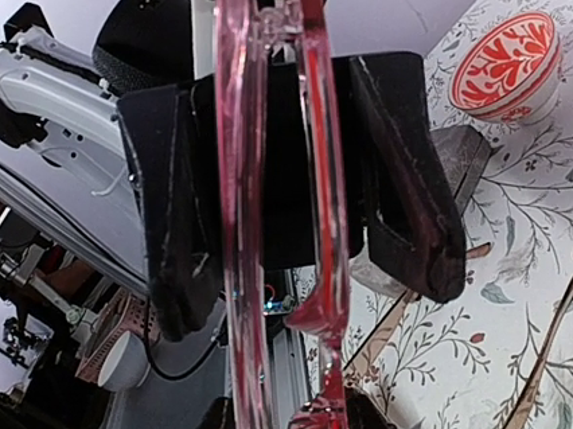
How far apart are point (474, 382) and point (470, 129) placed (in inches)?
8.37

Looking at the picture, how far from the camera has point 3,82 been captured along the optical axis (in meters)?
0.30

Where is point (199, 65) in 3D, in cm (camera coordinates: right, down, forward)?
(-4.0, -6.9, 20.3)

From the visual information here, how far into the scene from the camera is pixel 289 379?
0.43 m

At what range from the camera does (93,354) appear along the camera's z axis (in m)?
0.88

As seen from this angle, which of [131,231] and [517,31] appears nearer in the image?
[517,31]

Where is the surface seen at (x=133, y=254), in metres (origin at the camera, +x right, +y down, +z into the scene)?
(-0.275, 0.075, 0.797)

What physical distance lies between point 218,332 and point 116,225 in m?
0.29

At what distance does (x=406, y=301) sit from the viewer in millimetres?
360

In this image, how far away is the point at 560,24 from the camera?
14.94 inches

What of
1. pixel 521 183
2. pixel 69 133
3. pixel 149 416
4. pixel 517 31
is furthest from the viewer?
pixel 149 416

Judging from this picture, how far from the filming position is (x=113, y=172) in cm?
42.8

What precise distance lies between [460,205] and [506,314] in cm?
11.6

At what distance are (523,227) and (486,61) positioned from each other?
17.4 cm

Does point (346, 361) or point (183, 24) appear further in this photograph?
point (346, 361)

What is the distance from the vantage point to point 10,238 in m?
0.85

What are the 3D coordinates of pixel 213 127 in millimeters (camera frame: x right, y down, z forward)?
(-22, -25, 132)

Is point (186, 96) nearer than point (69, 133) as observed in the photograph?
Yes

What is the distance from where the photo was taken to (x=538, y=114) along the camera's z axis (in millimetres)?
342

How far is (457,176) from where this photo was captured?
359 mm

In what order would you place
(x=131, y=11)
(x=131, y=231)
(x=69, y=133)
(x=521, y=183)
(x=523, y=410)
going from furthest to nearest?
(x=131, y=231) → (x=69, y=133) → (x=521, y=183) → (x=523, y=410) → (x=131, y=11)

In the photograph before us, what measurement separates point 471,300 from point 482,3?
0.46 metres

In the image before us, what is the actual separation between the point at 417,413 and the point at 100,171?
0.35m
